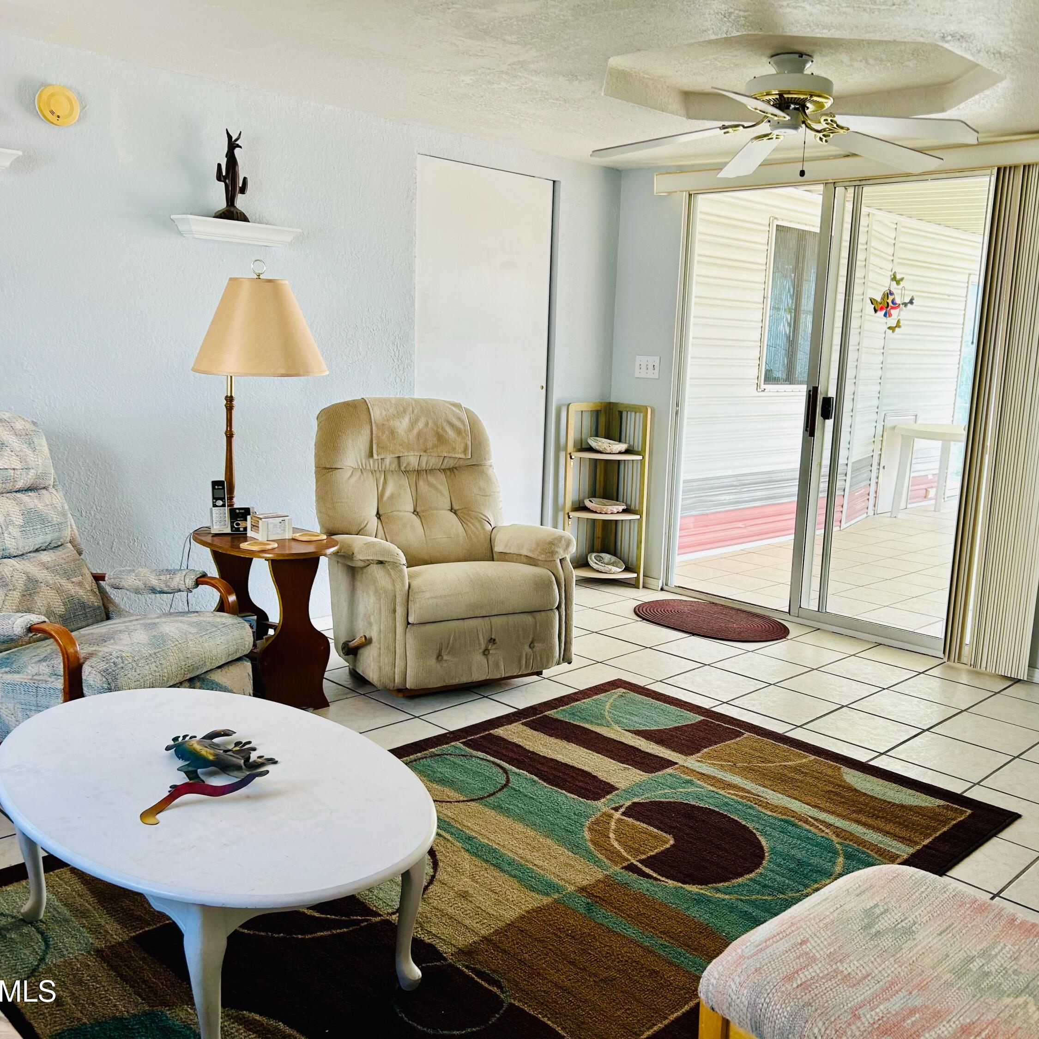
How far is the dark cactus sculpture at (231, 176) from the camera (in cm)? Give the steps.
Endpoints: (231, 133), (225, 219)
Physical size ≈ 31.6 cm
Size in pixels = √((231 - 225)² + (219 - 133)²) = 86 px
Focal length ≈ 1040 px
Depth = focal length · physical size / size in pixels = 1040 · 31.6 / 86 = 382.1 cm
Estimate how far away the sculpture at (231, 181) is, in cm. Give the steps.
Endpoints: (232, 134), (225, 219)
Physical size ≈ 31.5 cm
Size in pixels = √((232 - 225)² + (219 - 134)²) = 85 px
Depth = focal length · physical size / size in pixels = 1040 · 31.5 / 85 = 385.4 cm
